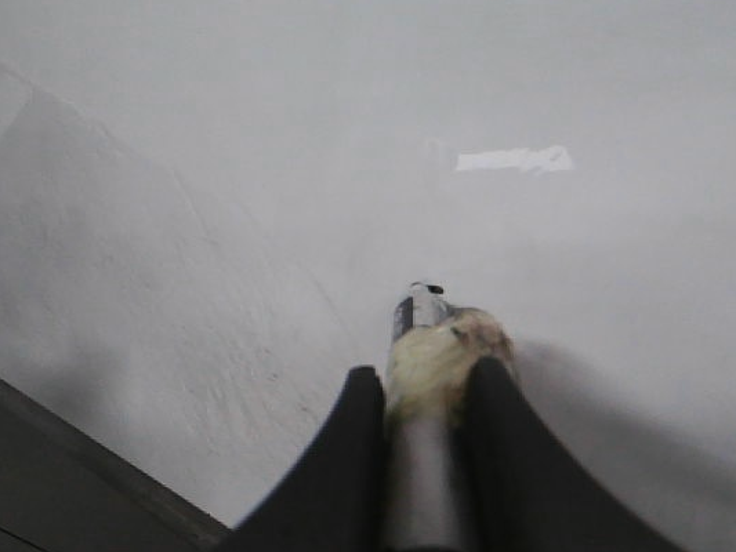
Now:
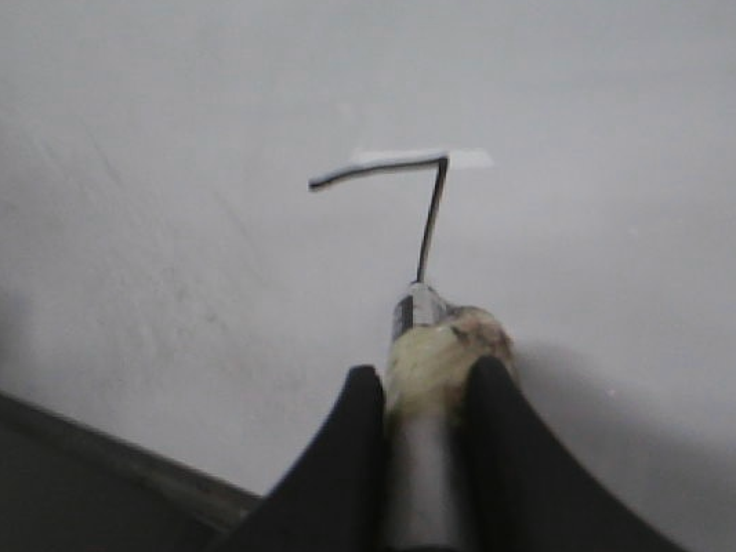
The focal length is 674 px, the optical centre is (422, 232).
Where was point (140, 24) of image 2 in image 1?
[246, 101]
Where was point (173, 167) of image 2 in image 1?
[273, 249]
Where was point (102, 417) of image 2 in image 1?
[189, 483]
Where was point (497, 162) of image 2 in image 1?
[646, 299]
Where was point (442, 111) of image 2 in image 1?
[580, 233]
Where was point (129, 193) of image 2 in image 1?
[226, 268]
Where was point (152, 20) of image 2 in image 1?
[260, 98]
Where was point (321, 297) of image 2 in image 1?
hidden
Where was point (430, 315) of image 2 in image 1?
moved
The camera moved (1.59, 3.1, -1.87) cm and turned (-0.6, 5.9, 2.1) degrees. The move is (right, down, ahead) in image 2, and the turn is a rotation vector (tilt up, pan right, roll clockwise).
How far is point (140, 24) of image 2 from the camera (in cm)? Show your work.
Same point in image 1: (246, 101)
Lens distortion: small
With the camera's turn undone = (246, 101) rotated by (0.6, -5.9, -2.1) degrees = (164, 97)
Shift in y = 97 - 24 = 73 px
Pixels from centre = 97 - 232 = -135 px
Depth = (focal length * move down - pixels from centre * move ahead) / shift = (674 * 3.1 - (-135) * (-1.87)) / 73 = (2089.4 - 252.45) / 73 = 1836.95 / 73 = 25.2 cm
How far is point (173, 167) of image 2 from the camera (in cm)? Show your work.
Same point in image 1: (273, 249)
Lens distortion: small
With the camera's turn undone = (273, 249) rotated by (0.6, -5.9, -2.1) degrees = (199, 249)
Shift in y = 249 - 167 = 82 px
Pixels from centre = 249 - 232 = 17 px
Depth = (focal length * move down - pixels from centre * move ahead) / shift = (674 * 3.1 - 17 * (-1.87)) / 82 = (2089.4 - (-31.79)) / 82 = 2121.19 / 82 = 25.9 cm
